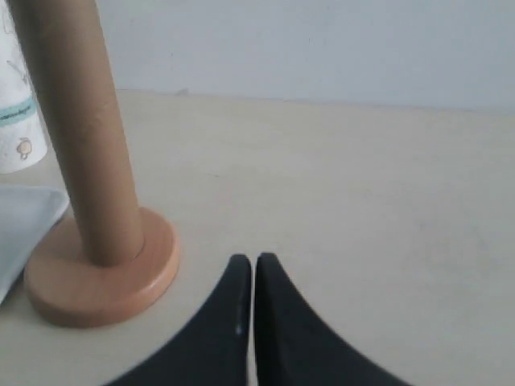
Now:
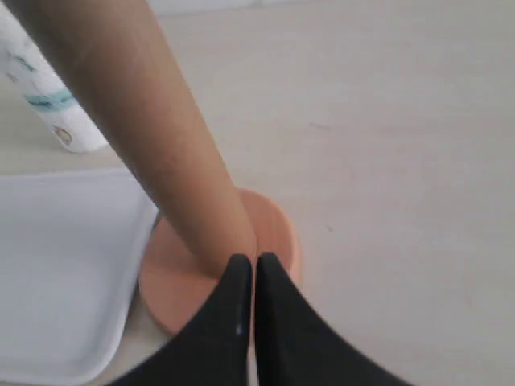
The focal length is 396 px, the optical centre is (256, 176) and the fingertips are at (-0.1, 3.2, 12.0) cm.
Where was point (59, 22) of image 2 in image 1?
out of view
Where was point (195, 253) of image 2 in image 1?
[86, 239]
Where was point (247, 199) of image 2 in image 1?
[144, 213]
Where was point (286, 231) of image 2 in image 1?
[170, 244]
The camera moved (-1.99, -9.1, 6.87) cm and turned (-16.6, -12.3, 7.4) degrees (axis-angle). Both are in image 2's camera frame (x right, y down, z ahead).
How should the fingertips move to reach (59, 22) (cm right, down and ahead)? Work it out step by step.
Same point in image 1: out of view, so can't triangulate
Depth ~ 13.9 cm
Right of the camera = (x - centre x) * depth / focal length = (59 - 256) * 13.9 / 396 = -6.9 cm
Down from the camera = (y - centre y) * depth / focal length = (22 - 176) * 13.9 / 396 = -5.4 cm
Offset = (right, down, depth) - fingertips = (-6.9, -5.4, 13.9) - (-0.1, 3.2, 12.0) = (-6.8, -8.6, 1.9) cm
Is that point where the fingertips would close? no
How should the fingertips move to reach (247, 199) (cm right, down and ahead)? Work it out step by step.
Same point in image 1: (144, 213)
Lens distortion: small
Corrected for the turn = (144, 213) rotated by (16.6, 12.3, -7.4) degrees = (230, 106)
Parallax in y = 106 - 199 = -93 px
Pixels from centre = 106 - 176 = -70 px
Depth = (focal length * move down - pixels from centre * move ahead) / parallax = (396 * (-9.1) - (-70) * 6.87) / (-93) = (-3603.6 - (-480.9)) / (-93) = -3122.7 / (-93) = 33.6 cm
Right of the camera = (x - centre x) * depth / focal length = (247 - 256) * 33.6 / 396 = -0.8 cm
Down from the camera = (y - centre y) * depth / focal length = (199 - 176) * 33.6 / 396 = 2.0 cm
Offset = (right, down, depth) - fingertips = (-0.8, 2.0, 33.6) - (-0.1, 3.2, 12.0) = (-0.7, -1.2, 21.6) cm
Is that point where the fingertips would close? no
